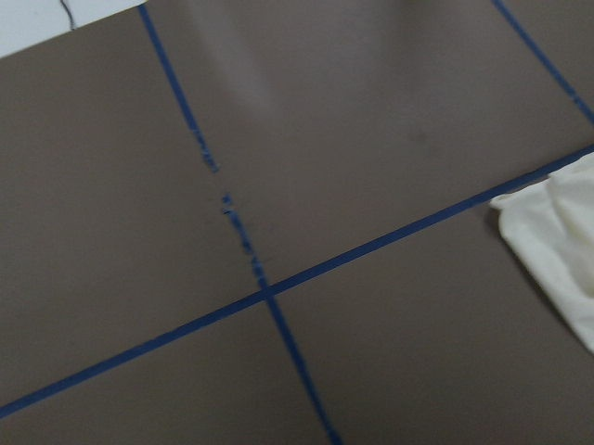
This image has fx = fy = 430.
**For this image, determine the depth of the point at (260, 413). Tell me briefly.**
I'd estimate 37.7 cm.

**In this picture, how far from the camera is the point at (523, 128)? Tell me briefly.**
Close to 47.8 cm.

**What distance is the point at (188, 279) from the camera at? Tell me briefly.**
Approximately 41.4 cm.

**I need to know: is the point at (312, 393) over 80 cm from the camera?**
no

